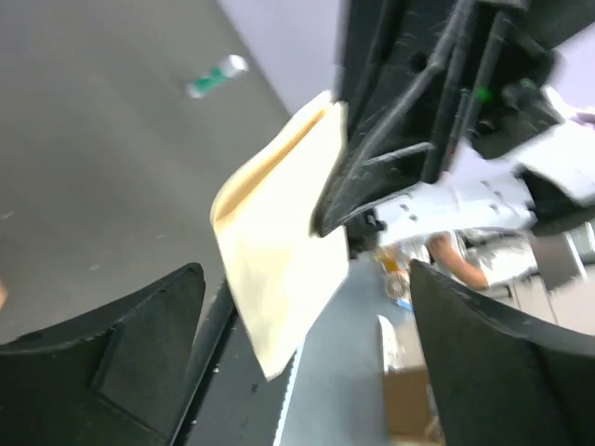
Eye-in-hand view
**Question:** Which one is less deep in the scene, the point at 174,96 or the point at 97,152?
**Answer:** For the point at 174,96 versus the point at 97,152, closer to the camera is the point at 97,152.

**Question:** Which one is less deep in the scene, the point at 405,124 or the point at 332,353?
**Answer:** For the point at 405,124 versus the point at 332,353, closer to the camera is the point at 405,124.

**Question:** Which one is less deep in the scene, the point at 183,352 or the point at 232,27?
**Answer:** For the point at 183,352 versus the point at 232,27, closer to the camera is the point at 183,352.

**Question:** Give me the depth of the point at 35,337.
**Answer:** Looking through the camera, the point at 35,337 is about 7.4 centimetres away.

